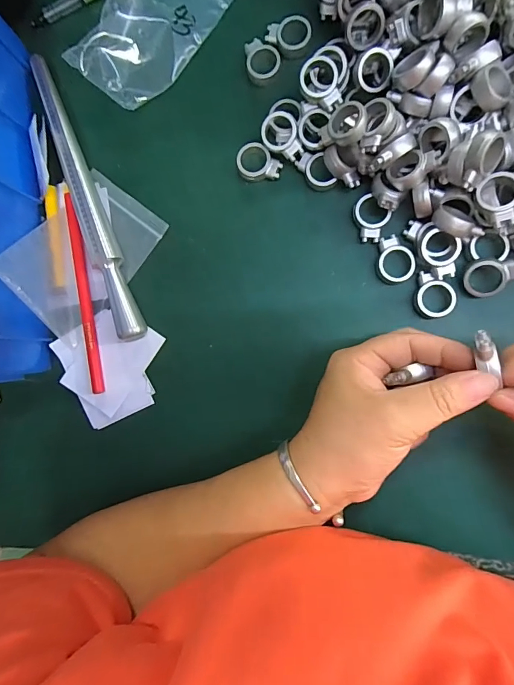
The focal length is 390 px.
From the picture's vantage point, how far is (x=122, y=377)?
0.302 m

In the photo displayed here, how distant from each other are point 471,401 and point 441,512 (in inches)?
5.00

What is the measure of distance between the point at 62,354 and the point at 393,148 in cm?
28.2

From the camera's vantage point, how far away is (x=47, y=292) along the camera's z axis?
0.961ft

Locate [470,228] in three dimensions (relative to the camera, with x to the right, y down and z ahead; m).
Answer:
(0.140, -0.075, 0.254)

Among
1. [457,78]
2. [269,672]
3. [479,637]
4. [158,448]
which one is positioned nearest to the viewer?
[269,672]

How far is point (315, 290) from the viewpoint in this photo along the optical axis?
0.287m

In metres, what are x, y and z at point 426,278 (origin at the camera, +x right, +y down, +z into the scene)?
(0.120, -0.045, 0.273)

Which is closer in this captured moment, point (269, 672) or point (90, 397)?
point (269, 672)

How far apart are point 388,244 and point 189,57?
212 millimetres

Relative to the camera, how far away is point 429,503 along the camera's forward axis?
279 millimetres

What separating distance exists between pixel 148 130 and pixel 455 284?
0.261 meters

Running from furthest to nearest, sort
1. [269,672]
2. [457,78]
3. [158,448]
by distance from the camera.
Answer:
1. [158,448]
2. [457,78]
3. [269,672]

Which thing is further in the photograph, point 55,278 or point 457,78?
point 55,278

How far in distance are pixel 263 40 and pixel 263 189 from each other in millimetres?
111

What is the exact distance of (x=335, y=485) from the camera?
206mm

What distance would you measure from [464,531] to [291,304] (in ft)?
0.669

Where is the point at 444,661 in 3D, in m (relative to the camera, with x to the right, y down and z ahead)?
(0.080, 0.137, 0.165)

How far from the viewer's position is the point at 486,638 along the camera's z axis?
0.180 m

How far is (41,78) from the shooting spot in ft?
0.996

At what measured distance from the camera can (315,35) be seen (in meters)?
0.286

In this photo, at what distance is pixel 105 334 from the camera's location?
1.003ft

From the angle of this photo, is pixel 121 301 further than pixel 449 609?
Yes
